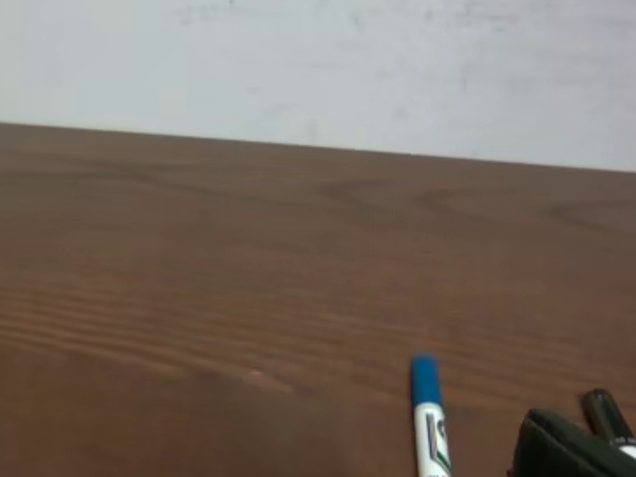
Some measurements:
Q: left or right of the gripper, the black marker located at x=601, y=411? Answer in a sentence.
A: The side of the gripper that the black marker located at x=601, y=411 is on is the right.
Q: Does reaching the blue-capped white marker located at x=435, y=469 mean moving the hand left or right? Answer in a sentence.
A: In this image, the blue-capped white marker located at x=435, y=469 sits on the gripper's right.
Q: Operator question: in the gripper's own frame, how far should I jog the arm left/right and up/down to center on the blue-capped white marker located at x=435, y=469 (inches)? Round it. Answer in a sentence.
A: To center the blue-capped white marker located at x=435, y=469 on the tool axis, the gripper moves 3 inches to the right and 6 inches down.
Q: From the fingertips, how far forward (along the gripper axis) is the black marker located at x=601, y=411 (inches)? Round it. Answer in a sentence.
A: The remaining forward travel before the fingers are even with the black marker located at x=601, y=411 is 6 inches.
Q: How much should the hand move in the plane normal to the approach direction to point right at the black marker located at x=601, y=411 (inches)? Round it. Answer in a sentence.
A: Aligning the claw with the black marker located at x=601, y=411 in gripper coordinates takes 7 inches to the right and 6 inches down.
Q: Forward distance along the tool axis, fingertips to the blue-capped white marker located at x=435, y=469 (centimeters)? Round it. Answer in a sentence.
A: Counting only the direction the gripper points, the blue-capped white marker located at x=435, y=469 is ahead of the jaw tips by 12 centimeters.
